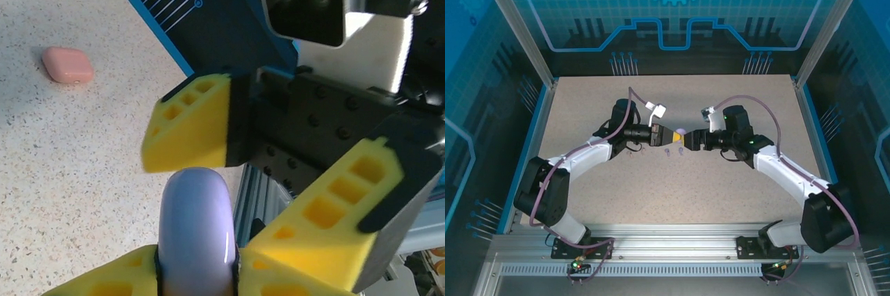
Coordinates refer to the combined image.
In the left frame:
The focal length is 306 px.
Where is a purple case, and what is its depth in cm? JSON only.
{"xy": [195, 225], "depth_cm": 7.4}
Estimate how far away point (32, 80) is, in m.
0.330
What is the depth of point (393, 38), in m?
0.122
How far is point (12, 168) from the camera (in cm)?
27.3
